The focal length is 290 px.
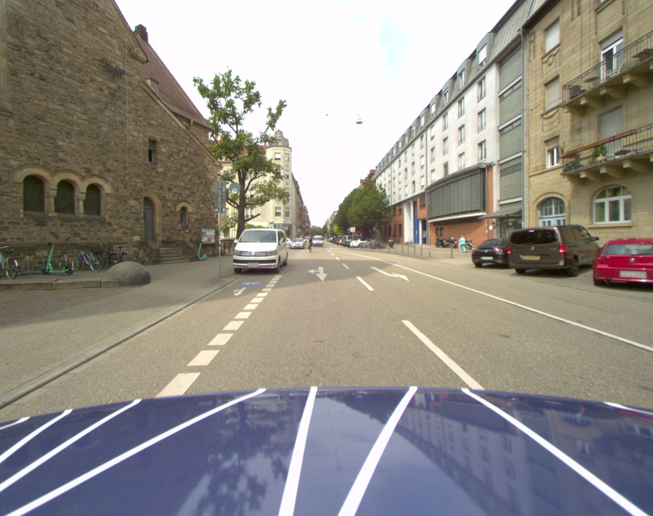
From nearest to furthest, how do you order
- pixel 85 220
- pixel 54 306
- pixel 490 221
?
pixel 54 306 < pixel 85 220 < pixel 490 221

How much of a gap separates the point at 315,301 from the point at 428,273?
786 centimetres

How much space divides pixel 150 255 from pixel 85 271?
2.74 m

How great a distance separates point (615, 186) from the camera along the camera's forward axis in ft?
47.7

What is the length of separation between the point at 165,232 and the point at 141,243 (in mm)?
2883

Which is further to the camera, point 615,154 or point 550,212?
point 550,212

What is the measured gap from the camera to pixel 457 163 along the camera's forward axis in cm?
3055

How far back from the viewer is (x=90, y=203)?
41.9 feet

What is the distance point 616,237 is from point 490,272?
21.1 ft

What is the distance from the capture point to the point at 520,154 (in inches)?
849

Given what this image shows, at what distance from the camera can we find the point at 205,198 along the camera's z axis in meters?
19.8

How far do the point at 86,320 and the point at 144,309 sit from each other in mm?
1118

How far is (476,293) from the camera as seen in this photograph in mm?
9020

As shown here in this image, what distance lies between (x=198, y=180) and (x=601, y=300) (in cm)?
2030

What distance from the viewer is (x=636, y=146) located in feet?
43.5

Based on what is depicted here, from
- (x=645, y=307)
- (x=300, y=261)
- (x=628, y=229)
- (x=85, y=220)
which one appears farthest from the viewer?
(x=300, y=261)

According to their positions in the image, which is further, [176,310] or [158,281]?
[158,281]

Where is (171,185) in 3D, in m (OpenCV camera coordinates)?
(-9.44, -4.43, 17.25)

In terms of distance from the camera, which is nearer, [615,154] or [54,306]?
[54,306]

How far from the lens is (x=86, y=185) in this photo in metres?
12.2

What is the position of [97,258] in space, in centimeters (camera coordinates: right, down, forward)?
(-899, 2, 1116)

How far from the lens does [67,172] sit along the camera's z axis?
1147 cm

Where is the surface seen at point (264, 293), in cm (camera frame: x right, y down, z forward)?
(-187, 103, 881)
